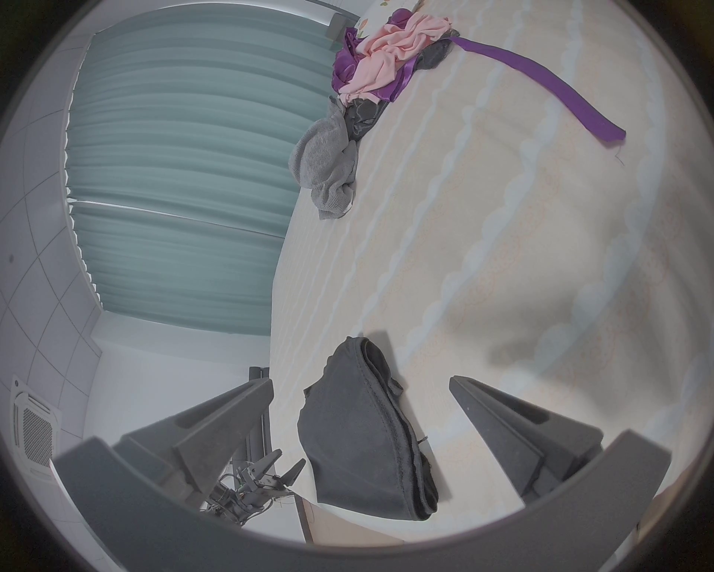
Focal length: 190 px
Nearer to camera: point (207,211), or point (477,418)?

Point (477,418).

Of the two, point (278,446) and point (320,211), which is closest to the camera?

Point (320,211).

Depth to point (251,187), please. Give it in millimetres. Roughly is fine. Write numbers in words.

One thousand three hundred eleven millimetres.

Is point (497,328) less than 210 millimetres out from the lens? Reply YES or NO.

YES.

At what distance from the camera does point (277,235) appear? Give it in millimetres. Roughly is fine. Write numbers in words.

One thousand six hundred sixty-five millimetres.

